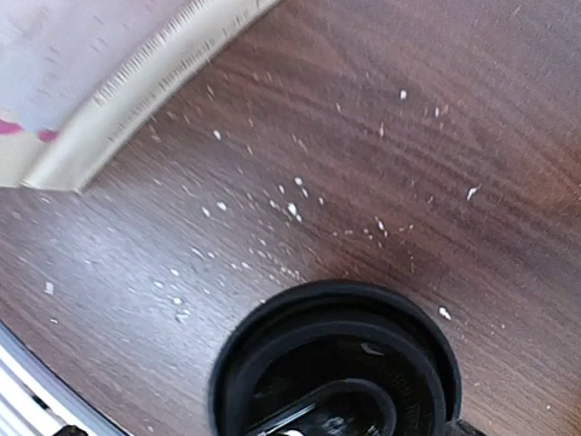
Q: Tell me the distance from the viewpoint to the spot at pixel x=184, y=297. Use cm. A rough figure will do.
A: Roughly 23cm
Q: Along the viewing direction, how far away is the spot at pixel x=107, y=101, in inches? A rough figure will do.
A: Roughly 8in
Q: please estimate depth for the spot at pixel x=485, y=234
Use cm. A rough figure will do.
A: Roughly 22cm
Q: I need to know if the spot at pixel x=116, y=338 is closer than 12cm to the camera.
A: Nope
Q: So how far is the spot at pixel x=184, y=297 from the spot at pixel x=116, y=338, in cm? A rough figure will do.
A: Roughly 6cm
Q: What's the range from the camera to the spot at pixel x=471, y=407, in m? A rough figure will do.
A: Roughly 0.21m
